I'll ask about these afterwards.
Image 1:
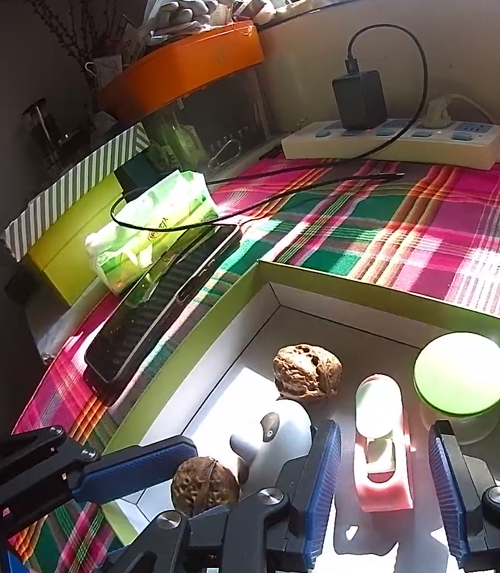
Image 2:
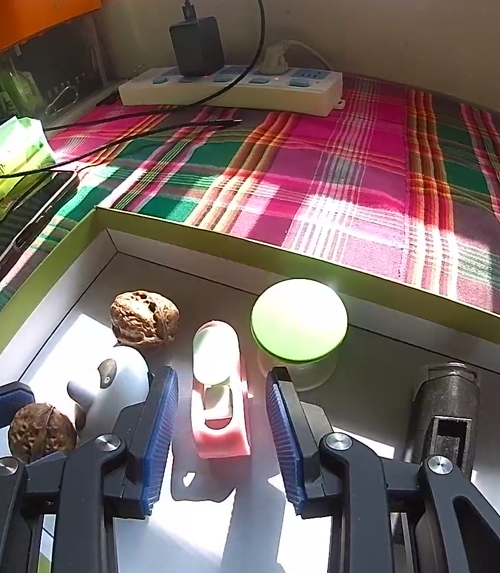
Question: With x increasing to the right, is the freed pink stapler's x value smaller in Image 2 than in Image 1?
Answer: yes

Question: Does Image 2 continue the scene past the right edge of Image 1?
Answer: yes

